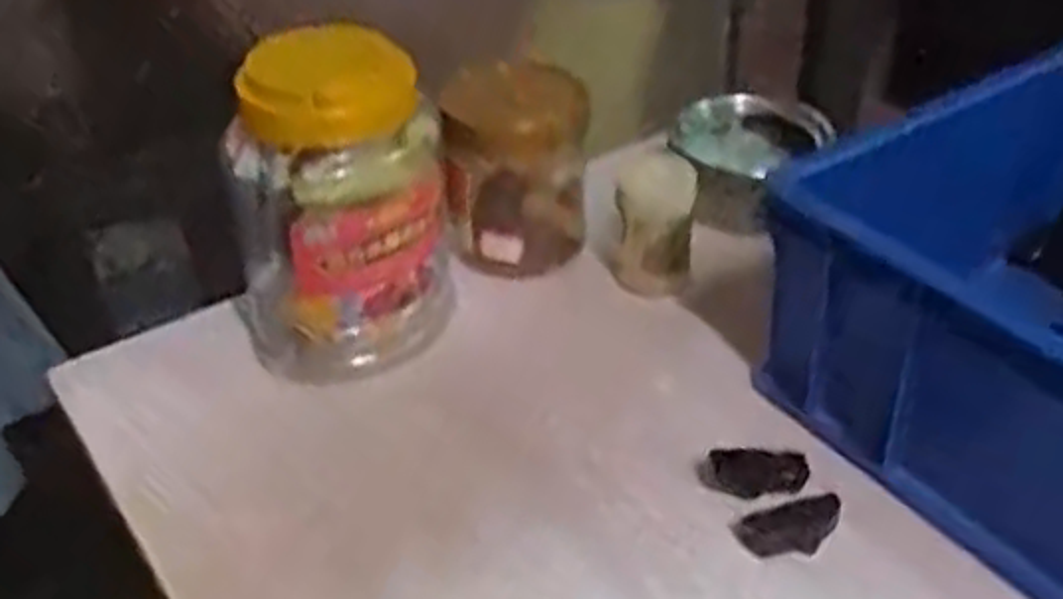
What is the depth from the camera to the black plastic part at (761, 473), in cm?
53.9
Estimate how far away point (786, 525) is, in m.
0.510
